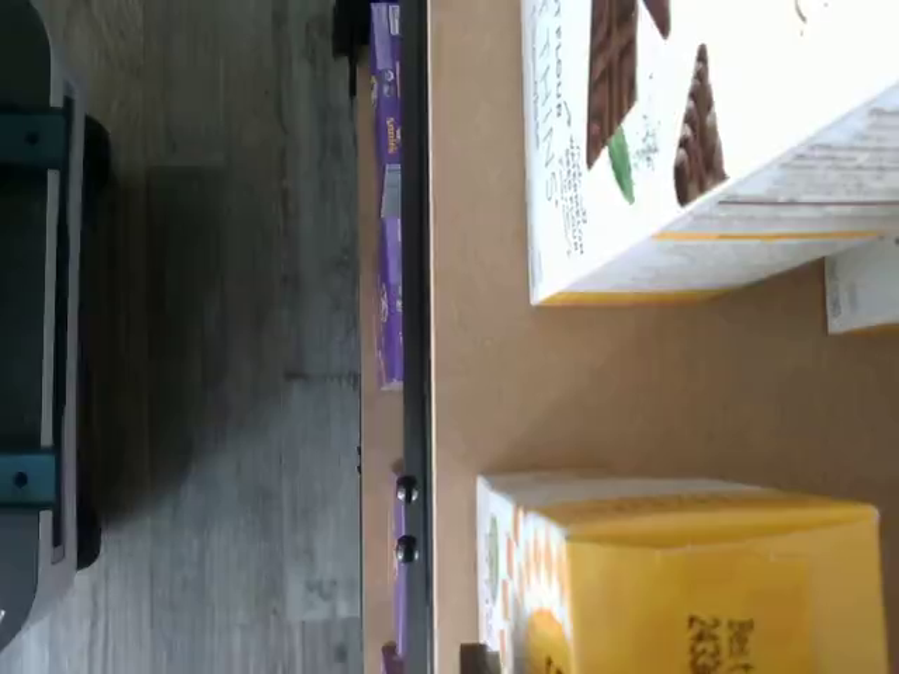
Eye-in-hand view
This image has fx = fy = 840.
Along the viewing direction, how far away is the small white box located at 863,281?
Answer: About 25 centimeters.
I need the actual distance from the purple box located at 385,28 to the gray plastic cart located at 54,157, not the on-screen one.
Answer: Roughly 29 centimeters in a straight line.
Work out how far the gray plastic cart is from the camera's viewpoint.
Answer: It's 59 centimeters away.
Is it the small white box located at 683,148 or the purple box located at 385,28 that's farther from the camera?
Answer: The farther one is the purple box.
